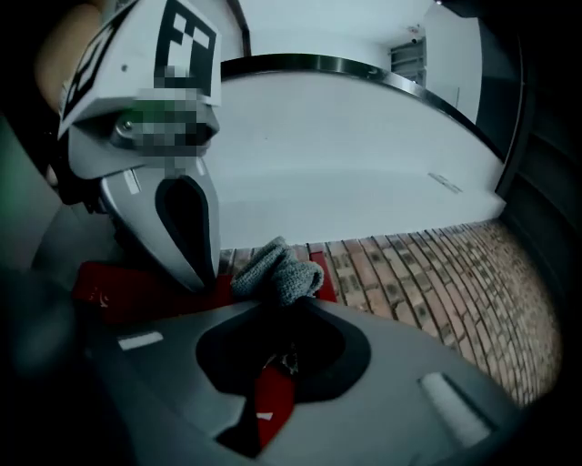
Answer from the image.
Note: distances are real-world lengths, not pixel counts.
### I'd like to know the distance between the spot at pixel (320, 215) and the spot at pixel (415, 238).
About 41.8 cm, straight-line.

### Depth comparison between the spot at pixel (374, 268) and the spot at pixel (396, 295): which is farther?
Farther: the spot at pixel (374, 268)

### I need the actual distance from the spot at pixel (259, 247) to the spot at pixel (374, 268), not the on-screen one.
Around 36.4 cm.

